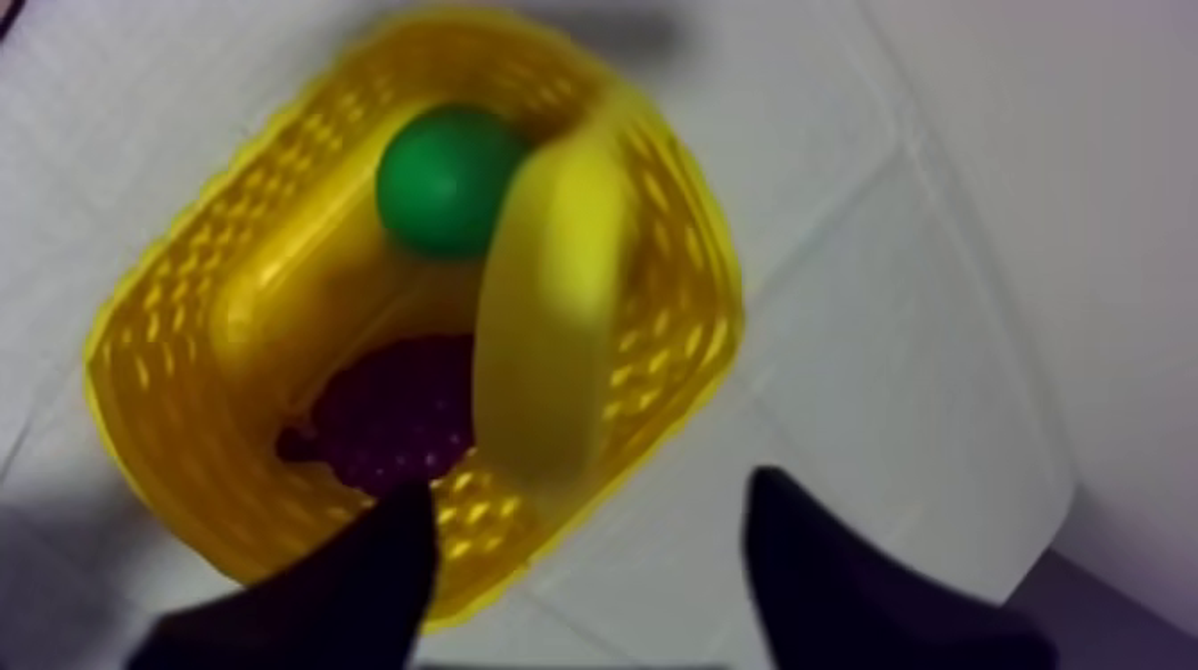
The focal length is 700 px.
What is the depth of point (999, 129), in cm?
33.4
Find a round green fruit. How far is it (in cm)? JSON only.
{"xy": [448, 177], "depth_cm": 24.1}
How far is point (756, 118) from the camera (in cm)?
33.5
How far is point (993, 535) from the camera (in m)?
0.51
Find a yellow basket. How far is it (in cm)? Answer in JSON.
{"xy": [168, 339], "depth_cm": 21.9}
